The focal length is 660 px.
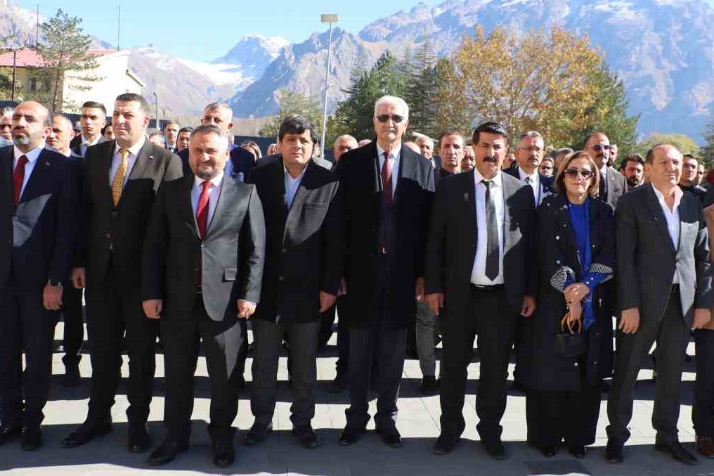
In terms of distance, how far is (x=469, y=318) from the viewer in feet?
14.9

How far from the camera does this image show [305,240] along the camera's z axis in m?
4.54

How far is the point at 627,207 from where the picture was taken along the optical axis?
4397 mm

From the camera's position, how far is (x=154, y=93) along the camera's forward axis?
59.4 meters

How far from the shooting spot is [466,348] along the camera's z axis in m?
4.57

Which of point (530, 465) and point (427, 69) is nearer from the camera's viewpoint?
point (530, 465)

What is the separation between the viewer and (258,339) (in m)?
4.68

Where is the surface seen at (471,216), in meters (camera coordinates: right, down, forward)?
(0.77, -0.14, 4.43)

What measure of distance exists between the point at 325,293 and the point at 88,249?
64.8 inches

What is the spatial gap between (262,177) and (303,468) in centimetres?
192

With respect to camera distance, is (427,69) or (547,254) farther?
(427,69)

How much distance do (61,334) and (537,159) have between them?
215 inches

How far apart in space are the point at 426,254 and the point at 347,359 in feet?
5.57

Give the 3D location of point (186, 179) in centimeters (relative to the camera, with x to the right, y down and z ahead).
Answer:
(-106, -37, 432)

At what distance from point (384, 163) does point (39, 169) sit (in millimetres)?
2294

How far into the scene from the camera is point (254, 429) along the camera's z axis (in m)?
4.72

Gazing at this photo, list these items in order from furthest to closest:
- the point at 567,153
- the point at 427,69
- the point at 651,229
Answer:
the point at 427,69 > the point at 567,153 > the point at 651,229

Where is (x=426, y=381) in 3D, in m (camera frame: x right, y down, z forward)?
(0.62, 1.25, 5.91)

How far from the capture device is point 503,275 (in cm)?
440

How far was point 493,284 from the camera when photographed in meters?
4.42

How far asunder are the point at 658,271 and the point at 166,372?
3.27 meters

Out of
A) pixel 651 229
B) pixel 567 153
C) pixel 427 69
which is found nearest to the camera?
pixel 651 229

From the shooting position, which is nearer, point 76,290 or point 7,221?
point 7,221
